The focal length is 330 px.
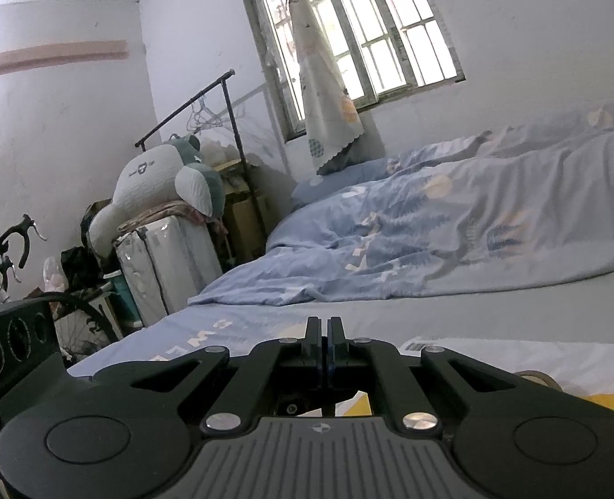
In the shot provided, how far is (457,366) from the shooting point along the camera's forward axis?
0.077 metres

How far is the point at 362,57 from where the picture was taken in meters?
1.351

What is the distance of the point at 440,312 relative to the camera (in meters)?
0.498

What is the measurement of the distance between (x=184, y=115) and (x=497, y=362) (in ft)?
6.809

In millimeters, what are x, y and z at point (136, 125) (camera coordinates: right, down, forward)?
(-1236, -883, 2066)

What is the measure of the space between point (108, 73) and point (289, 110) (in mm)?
1503

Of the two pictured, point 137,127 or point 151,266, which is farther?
point 137,127

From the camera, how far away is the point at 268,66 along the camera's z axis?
1584 millimetres

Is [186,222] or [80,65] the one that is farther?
[80,65]

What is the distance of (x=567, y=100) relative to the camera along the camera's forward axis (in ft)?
2.750

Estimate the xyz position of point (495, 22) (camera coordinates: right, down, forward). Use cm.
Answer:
(71.3, -87.2, 90.6)

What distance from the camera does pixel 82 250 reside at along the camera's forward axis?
159.6 cm

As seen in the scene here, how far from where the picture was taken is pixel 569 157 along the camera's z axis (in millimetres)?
610

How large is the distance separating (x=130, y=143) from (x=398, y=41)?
6.037 ft

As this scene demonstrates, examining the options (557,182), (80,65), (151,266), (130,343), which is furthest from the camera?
(80,65)

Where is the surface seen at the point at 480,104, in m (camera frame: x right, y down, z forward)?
(0.655, -0.551, 1.062)

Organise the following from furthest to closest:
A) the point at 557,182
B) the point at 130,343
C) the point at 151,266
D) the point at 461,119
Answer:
the point at 151,266
the point at 461,119
the point at 130,343
the point at 557,182

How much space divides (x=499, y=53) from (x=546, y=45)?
0.662 feet

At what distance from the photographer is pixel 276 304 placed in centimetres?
79.2

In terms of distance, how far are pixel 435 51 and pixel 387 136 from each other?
47.4 centimetres

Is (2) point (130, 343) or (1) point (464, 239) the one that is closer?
(1) point (464, 239)

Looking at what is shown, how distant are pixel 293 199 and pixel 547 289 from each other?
1.227 metres

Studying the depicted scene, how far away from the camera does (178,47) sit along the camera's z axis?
187.6cm
